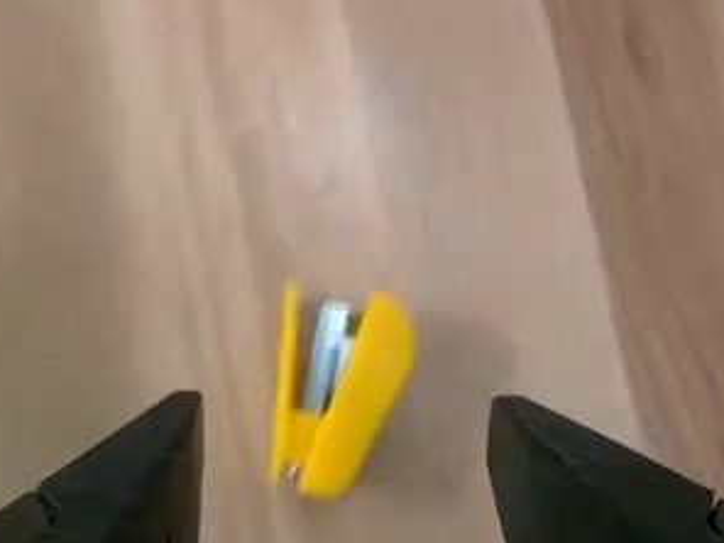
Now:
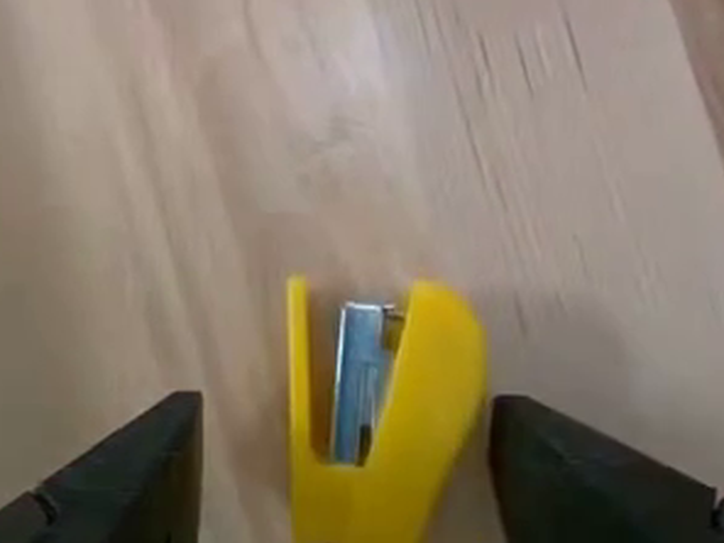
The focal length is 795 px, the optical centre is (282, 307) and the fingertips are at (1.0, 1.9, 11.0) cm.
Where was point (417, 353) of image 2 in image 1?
[369, 341]
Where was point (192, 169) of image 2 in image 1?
[223, 207]
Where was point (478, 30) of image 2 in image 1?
[436, 125]
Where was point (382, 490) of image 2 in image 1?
[336, 431]
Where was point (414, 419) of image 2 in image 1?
[364, 385]
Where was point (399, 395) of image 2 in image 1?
[355, 368]
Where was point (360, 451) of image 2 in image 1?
[324, 405]
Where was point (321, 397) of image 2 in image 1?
[300, 369]
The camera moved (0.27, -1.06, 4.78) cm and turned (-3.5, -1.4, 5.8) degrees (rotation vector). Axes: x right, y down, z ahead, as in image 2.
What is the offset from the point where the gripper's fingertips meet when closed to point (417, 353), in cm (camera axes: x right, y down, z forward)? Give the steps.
In image 1: (369, 341)
Lens distortion: small
With the camera's turn undone = (369, 341) rotated by (3.5, 1.4, -5.8) degrees = (389, 283)
Disparity in y = 283 − 353 = -70 px
Pixels from centre = 283 − 307 = -24 px
Depth = (focal length × move down − pixels from centre × move ahead) ÷ disparity = (795 × (-1.06) − (-24) × 4.78) ÷ (-70) = (-842.7 − (-114.72)) ÷ (-70) = -727.98 ÷ (-70) = 10.4 cm
Right of the camera = (x − centre x) × depth ÷ focal length = (417 − 282) × 10.4 ÷ 795 = 1.8 cm
Down from the camera = (y − centre y) × depth ÷ focal length = (353 − 307) × 10.4 ÷ 795 = 0.6 cm
From the fingertips = (right, down, depth) − fingertips = (1.8, 0.6, 10.4) − (1.0, 1.9, 11.0) = (0.8, -1.3, -0.6) cm
If I closed now, would that point be between the fingertips? maybe
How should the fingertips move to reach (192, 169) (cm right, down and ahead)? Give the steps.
In image 1: (223, 207)
Lens distortion: small
With the camera's turn undone = (223, 207) rotated by (3.5, 1.4, -5.8) degrees = (230, 163)
Disparity in x = 230 − 192 = 38 px
Pixels from centre = 230 − 282 = -52 px
Depth = (focal length × move right − pixels from centre × move ahead) ÷ disparity = (795 × 0.27 − (-52) × 4.78) ÷ 38 = (214.65 − (-248.56)) ÷ 38 = 463.21 ÷ 38 = 12.2 cm
Right of the camera = (x − centre x) × depth ÷ focal length = (192 − 282) × 12.2 ÷ 795 = -1.4 cm
Down from the camera = (y − centre y) × depth ÷ focal length = (169 − 307) × 12.2 ÷ 795 = -2.1 cm
From the fingertips = (right, down, depth) − fingertips = (-1.4, -2.1, 12.2) − (1.0, 1.9, 11.0) = (-2.4, -4.0, 1.2) cm
If I closed now, would that point be between the fingertips? no
